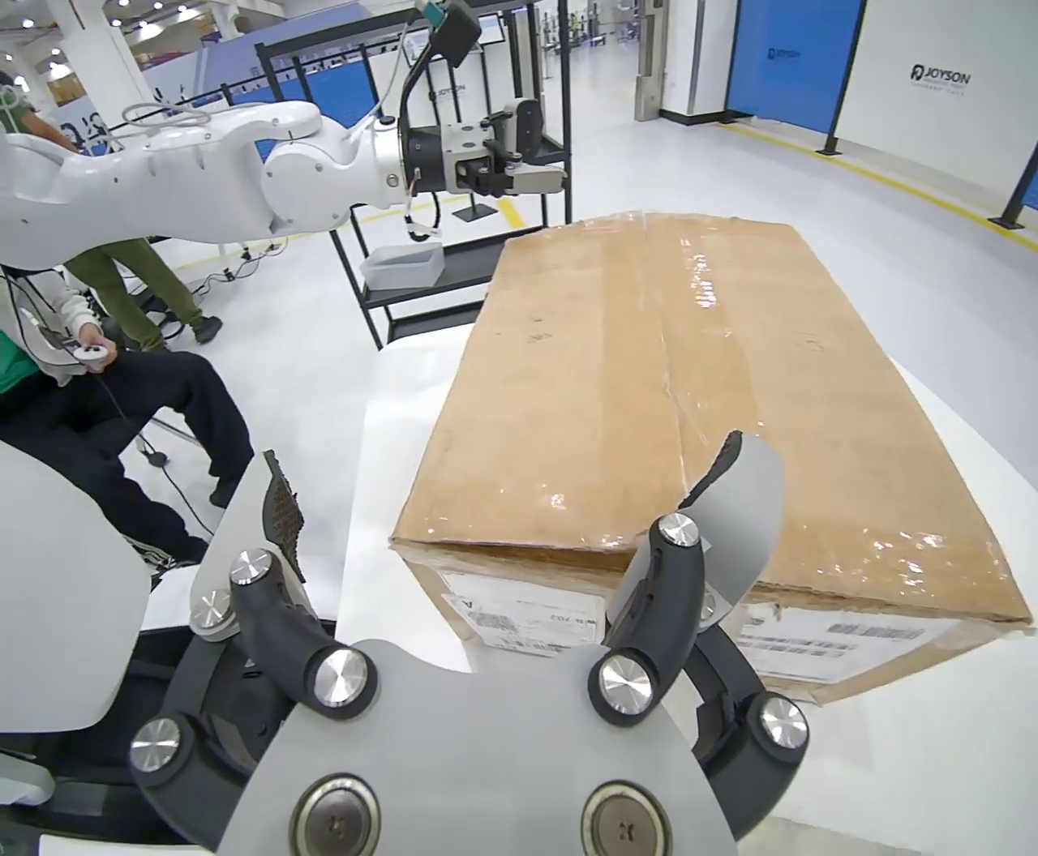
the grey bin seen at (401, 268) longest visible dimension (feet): 0.9
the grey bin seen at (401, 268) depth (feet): 4.5
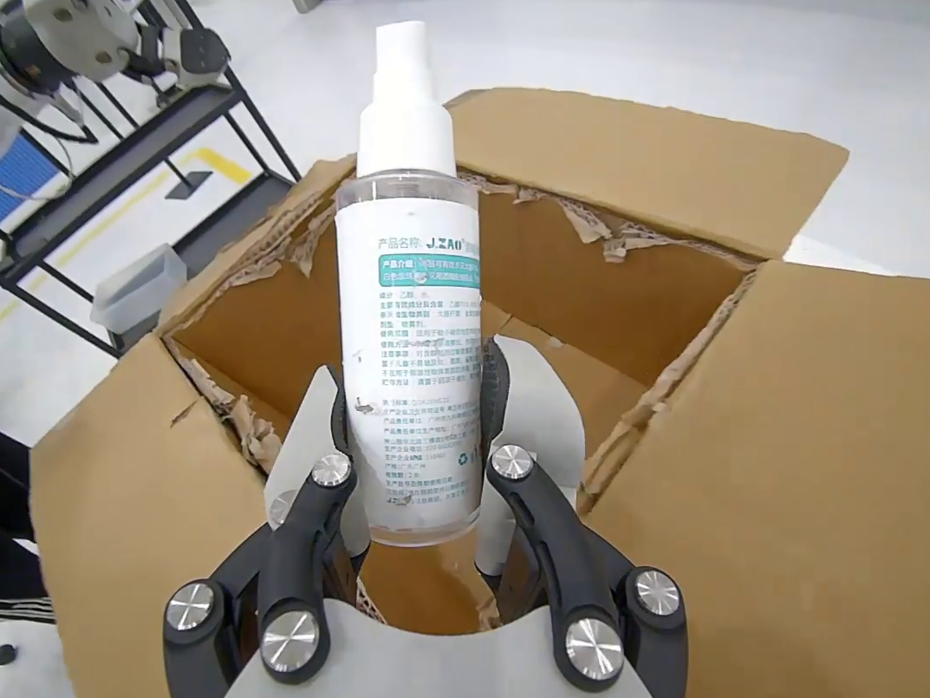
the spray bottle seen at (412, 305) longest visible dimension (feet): 0.5
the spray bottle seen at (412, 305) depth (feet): 0.3
